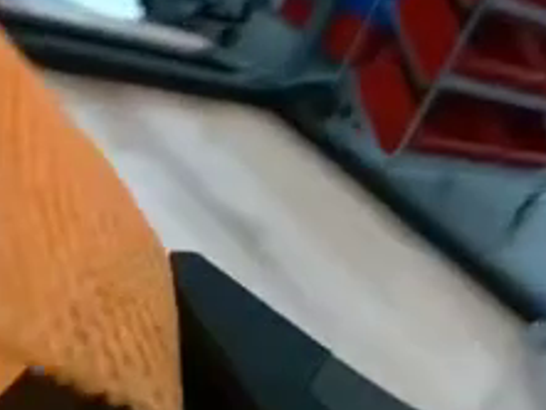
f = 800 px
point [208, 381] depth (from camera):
8 centimeters
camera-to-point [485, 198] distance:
379 centimeters
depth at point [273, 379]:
7 centimeters
